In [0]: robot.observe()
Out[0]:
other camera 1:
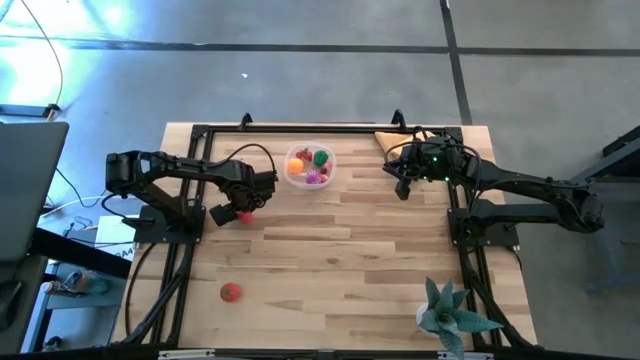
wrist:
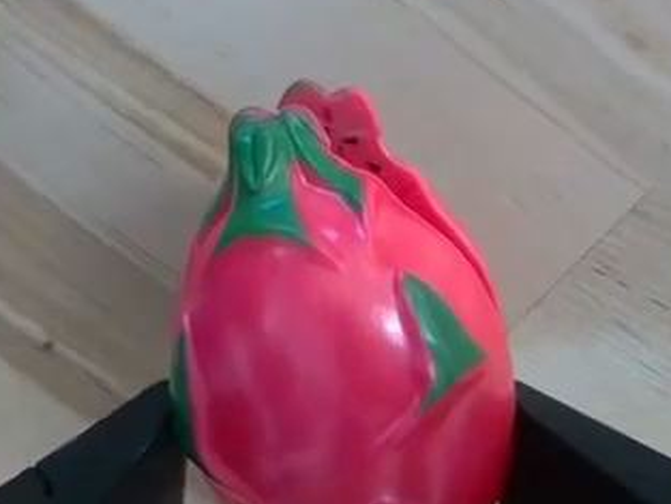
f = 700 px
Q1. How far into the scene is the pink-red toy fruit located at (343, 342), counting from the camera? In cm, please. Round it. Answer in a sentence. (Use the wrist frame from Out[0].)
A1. The distance from the camera to the pink-red toy fruit located at (343, 342) is 8 cm.

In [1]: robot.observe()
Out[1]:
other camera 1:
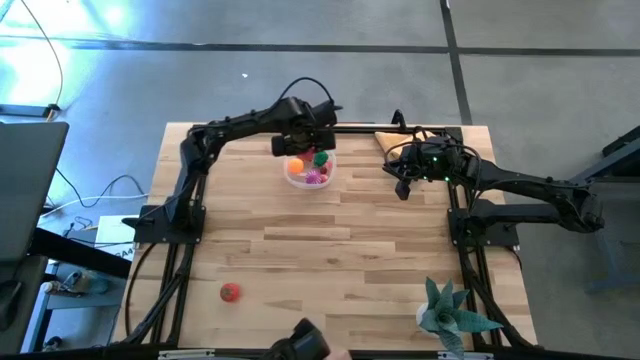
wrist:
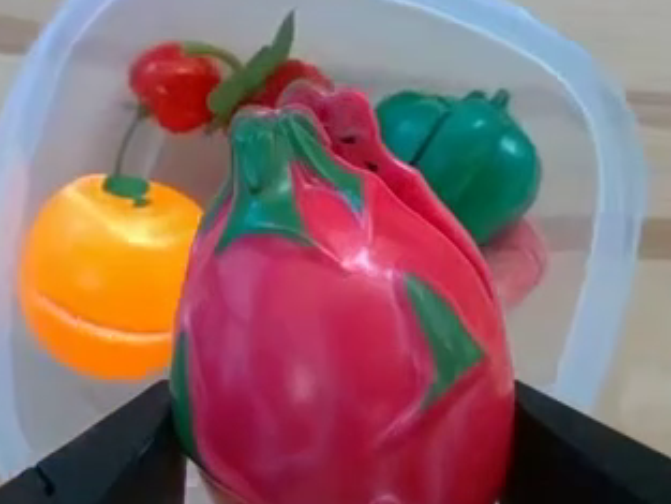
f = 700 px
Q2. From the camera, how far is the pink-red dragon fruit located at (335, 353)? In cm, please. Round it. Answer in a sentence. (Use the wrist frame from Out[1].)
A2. The distance from the camera to the pink-red dragon fruit located at (335, 353) comes out to 8 cm.

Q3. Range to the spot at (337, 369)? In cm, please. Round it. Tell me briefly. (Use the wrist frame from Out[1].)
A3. The spot at (337, 369) is at a depth of 8 cm.

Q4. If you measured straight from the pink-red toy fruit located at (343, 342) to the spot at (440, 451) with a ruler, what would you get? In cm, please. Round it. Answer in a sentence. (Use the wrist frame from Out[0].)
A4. The segment joining the pink-red toy fruit located at (343, 342) and the spot at (440, 451) has a length of 2 cm.

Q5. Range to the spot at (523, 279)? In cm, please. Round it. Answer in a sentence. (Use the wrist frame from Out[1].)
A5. The camera is separated from the spot at (523, 279) by 21 cm.

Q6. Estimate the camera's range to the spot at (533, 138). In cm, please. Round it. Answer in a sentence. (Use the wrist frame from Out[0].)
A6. Seen from the camera, the spot at (533, 138) lies at a depth of 11 cm.

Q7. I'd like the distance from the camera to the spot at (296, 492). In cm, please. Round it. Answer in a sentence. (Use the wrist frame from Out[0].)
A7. The spot at (296, 492) has a depth from the camera of 8 cm.

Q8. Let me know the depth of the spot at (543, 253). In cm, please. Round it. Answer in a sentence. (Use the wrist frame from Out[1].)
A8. The estimated depth of the spot at (543, 253) from the camera is 24 cm.

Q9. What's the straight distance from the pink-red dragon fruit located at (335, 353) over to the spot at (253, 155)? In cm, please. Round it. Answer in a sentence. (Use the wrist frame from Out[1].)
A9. In the real scene, the pink-red dragon fruit located at (335, 353) and the spot at (253, 155) are separated by 3 cm, point to point.

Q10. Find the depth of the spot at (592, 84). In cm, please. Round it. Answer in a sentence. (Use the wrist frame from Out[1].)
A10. Along the camera's viewing axis, the spot at (592, 84) is 23 cm out.

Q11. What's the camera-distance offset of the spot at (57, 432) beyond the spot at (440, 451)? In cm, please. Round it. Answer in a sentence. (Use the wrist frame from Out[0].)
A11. The front-to-back separation from the spot at (440, 451) back to the spot at (57, 432) is 5 cm.

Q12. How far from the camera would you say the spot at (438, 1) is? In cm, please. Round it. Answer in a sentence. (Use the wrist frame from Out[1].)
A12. The distance between the lens and the spot at (438, 1) is 22 cm.

